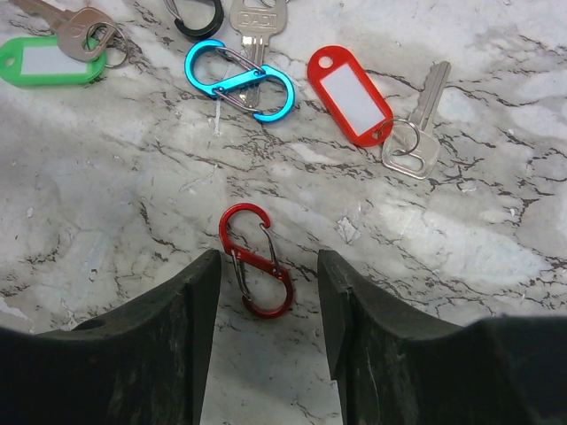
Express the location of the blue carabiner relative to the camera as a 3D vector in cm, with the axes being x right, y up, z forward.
(-1.3, 5.9, 14.7)
